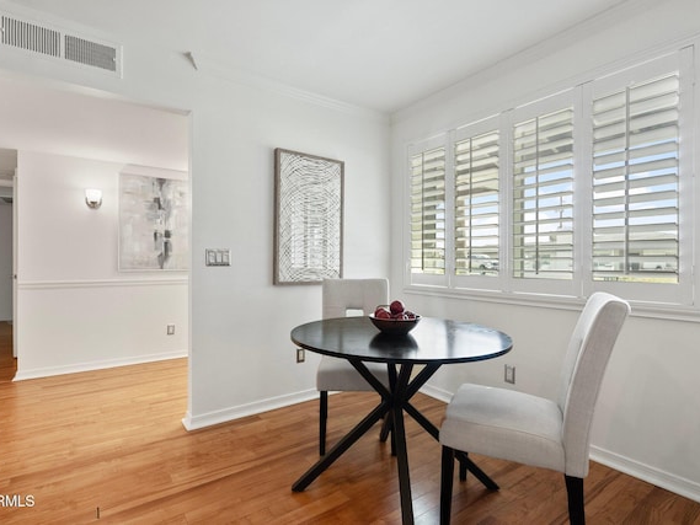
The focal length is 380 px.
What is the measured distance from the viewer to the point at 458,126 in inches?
116

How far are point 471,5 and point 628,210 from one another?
138 cm

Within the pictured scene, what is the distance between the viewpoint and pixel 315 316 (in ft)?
10.4

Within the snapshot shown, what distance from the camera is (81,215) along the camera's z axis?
403 centimetres

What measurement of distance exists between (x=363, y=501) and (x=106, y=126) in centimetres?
347

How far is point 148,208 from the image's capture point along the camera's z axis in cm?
444

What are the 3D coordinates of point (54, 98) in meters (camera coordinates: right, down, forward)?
(-2.17, -1.20, 2.72)

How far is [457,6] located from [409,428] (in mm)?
2565

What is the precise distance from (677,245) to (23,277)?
17.0ft

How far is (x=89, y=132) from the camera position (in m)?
3.33

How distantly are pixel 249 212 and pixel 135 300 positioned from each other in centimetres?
246

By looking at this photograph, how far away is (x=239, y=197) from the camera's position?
2.75 m

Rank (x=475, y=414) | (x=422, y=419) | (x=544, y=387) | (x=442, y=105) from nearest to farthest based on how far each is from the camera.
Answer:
(x=475, y=414)
(x=422, y=419)
(x=544, y=387)
(x=442, y=105)

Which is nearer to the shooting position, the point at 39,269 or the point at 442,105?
the point at 442,105

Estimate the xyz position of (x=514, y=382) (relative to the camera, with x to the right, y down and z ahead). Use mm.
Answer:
(1120, 820, 2604)

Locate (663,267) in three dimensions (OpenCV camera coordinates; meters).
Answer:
(1.58, 0.02, 1.95)

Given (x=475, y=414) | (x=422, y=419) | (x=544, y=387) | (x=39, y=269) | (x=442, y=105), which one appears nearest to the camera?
(x=475, y=414)

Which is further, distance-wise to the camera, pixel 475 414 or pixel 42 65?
pixel 42 65

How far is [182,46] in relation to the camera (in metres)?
2.39

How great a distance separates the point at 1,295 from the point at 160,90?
23.9 ft

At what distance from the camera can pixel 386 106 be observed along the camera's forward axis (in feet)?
11.2

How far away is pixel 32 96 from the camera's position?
8.76 ft

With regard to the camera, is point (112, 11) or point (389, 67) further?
point (389, 67)
